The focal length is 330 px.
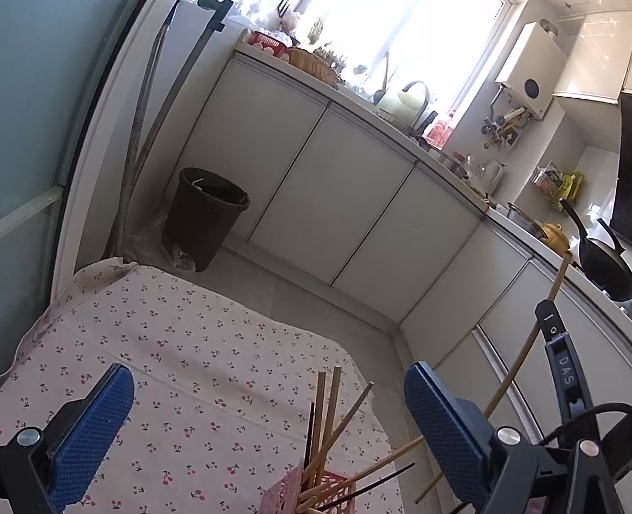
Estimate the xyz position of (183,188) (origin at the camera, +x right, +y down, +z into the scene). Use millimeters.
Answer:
(-416, -222, 988)

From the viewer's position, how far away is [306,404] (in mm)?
526

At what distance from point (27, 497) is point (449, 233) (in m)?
1.476

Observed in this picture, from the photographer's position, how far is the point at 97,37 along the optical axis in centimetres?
22.5

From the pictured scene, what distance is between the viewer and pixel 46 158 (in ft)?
0.836

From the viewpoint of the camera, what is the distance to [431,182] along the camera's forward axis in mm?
1266

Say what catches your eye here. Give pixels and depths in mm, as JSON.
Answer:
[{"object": "pink lattice holder", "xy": [306, 508], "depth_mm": 265}, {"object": "cherry-print cloth", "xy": [163, 354], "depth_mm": 444}]

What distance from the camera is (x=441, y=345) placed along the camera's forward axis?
3.956 feet

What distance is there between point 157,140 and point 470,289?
1213 mm

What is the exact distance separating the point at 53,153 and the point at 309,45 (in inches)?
63.86

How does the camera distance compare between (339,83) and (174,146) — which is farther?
(339,83)

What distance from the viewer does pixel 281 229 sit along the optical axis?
4.354ft

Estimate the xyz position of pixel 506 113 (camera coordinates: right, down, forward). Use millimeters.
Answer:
(1128, -831, 1586)

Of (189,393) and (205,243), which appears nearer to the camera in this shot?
(189,393)

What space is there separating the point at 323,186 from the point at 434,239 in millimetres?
523

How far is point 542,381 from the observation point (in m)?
0.731

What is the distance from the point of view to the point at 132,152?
0.507 meters

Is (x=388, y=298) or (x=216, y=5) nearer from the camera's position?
(x=216, y=5)
